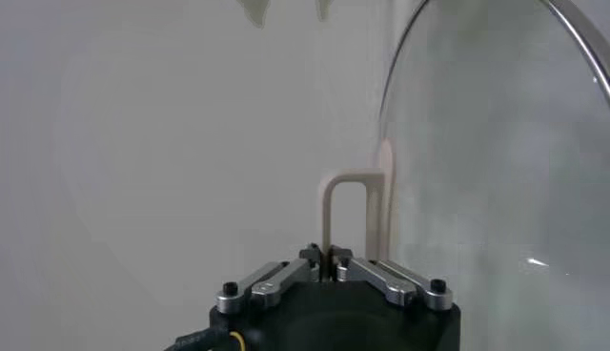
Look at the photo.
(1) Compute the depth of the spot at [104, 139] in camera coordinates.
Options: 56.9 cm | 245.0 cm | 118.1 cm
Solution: 56.9 cm
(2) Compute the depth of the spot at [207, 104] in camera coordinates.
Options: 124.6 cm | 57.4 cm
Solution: 57.4 cm
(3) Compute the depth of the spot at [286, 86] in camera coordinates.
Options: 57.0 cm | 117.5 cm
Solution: 57.0 cm
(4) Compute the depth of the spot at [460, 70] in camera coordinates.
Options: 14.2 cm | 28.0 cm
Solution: 28.0 cm
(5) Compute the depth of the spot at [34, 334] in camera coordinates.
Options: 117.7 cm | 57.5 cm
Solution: 57.5 cm
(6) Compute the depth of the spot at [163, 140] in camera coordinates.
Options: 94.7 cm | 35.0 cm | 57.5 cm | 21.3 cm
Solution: 57.5 cm
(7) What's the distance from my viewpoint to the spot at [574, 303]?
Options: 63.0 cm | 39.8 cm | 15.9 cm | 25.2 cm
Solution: 15.9 cm
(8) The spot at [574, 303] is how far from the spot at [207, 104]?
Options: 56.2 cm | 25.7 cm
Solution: 56.2 cm
